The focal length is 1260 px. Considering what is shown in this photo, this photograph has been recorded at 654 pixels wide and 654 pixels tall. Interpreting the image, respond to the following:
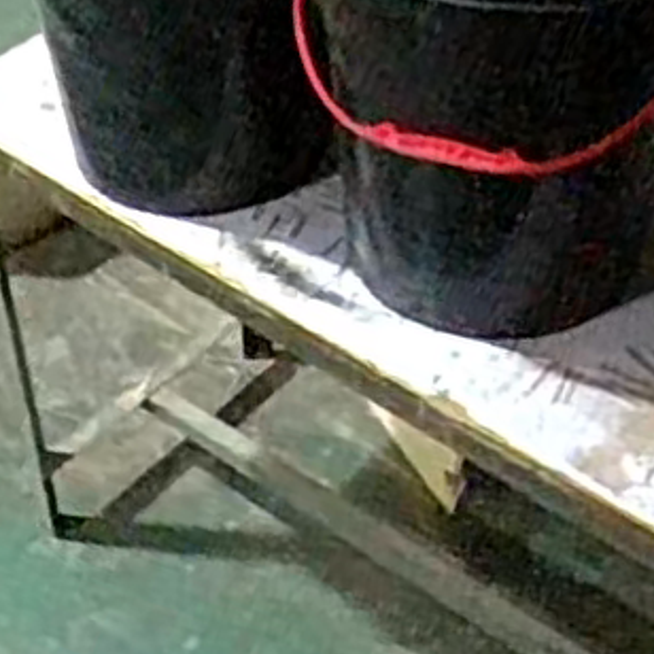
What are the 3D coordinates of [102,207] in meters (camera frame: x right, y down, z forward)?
(-0.234, -0.125, 1.319)

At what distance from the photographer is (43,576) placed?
77.34 inches

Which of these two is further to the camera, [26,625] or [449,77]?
[26,625]

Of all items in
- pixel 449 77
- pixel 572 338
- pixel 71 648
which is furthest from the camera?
pixel 71 648

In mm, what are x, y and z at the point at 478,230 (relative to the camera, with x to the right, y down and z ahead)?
(139, -88, 1165)

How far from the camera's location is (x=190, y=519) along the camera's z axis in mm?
2009

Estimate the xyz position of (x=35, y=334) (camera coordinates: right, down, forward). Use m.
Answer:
(-0.548, 0.014, 2.358)

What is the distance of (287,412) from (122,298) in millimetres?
431

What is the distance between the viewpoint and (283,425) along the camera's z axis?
217.9 centimetres

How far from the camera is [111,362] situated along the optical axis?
232.7cm

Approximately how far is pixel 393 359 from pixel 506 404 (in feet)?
0.38

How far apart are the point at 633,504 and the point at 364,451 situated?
3.832 feet

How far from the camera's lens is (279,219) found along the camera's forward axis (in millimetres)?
1299

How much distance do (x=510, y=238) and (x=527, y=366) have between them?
0.12m

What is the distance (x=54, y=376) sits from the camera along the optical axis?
230.9 cm

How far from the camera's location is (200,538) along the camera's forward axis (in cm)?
202.2

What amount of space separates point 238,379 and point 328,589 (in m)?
0.46

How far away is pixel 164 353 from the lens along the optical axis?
2.33 metres

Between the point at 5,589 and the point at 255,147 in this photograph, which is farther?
the point at 5,589

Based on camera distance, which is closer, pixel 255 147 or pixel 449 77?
pixel 449 77

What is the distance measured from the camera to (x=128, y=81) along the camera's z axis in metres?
1.21

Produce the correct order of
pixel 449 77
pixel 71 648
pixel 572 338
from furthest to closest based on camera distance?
pixel 71 648
pixel 572 338
pixel 449 77

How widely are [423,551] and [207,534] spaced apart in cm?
37.0
